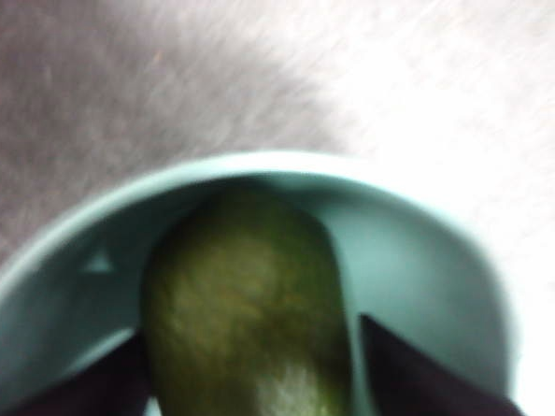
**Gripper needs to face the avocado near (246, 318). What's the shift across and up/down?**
left: 0.5 centimetres and up: 2.1 centimetres

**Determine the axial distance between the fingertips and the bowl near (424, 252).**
3.9 centimetres

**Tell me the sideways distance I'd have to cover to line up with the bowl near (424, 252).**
right: 5.9 centimetres

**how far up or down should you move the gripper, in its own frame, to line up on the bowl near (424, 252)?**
up: 0.6 centimetres

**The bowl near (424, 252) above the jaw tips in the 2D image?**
yes

